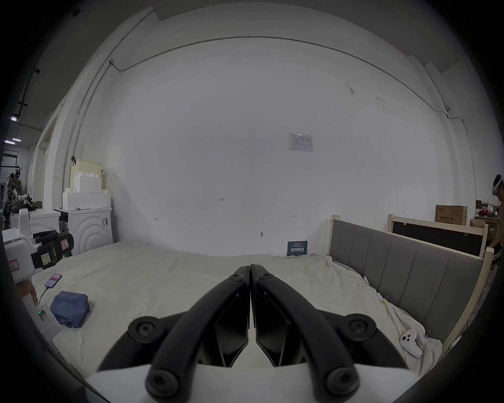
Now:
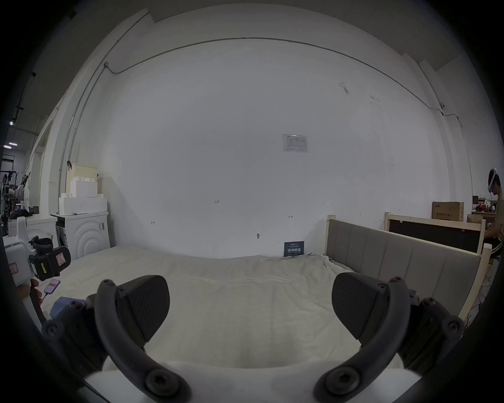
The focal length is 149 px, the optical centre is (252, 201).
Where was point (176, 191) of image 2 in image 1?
[181, 188]
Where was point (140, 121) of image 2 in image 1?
[145, 118]
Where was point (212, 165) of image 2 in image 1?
[217, 163]
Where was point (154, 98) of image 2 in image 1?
[159, 96]
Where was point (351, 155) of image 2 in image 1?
[356, 156]
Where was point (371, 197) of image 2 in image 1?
[375, 198]
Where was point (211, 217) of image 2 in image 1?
[215, 214]
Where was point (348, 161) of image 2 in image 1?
[353, 162]
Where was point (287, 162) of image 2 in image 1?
[292, 161]
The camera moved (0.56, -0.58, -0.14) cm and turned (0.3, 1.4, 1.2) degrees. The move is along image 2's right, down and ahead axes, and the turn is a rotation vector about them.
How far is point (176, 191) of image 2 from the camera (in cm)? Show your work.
Match in image 1: (181, 188)
Lens distortion: too large to triangulate
Estimated depth ≈ 118.6 cm
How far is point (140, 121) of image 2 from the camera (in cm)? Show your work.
Match in image 1: (145, 118)
Lens distortion: too large to triangulate
Estimated depth ≈ 116.3 cm
